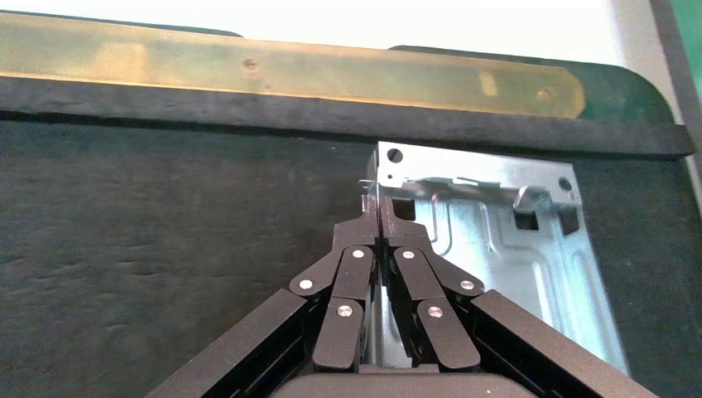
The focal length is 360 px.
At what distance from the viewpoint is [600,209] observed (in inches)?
8.46

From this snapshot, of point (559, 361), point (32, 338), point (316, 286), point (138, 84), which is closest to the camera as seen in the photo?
point (559, 361)

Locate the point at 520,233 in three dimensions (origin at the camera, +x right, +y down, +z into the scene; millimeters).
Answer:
(81, 15, 176)

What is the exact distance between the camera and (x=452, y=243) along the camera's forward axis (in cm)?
17.0

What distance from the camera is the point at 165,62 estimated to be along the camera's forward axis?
209 mm

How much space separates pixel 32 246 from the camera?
172 mm

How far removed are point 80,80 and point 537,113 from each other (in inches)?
10.73

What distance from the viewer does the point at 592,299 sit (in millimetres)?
167

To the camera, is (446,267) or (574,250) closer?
(446,267)

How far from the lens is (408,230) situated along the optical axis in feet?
0.439

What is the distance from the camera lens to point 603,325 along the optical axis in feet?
0.536

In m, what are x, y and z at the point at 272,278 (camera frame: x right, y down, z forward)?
(-0.040, 0.037, 0.180)

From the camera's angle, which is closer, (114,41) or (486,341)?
(486,341)

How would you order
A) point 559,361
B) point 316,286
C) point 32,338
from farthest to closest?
point 32,338, point 316,286, point 559,361

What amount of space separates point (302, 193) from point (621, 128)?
0.667 feet

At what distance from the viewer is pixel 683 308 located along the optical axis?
203 mm

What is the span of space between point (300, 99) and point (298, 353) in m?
0.149

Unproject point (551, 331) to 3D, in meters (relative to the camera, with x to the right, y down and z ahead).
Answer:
(0.046, 0.029, 0.082)

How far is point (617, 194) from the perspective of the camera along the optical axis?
0.219 meters

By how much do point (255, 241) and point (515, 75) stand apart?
0.195 metres

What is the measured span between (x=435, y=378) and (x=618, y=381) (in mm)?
36

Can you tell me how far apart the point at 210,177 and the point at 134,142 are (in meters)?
0.046

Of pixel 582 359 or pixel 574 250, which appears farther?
pixel 574 250
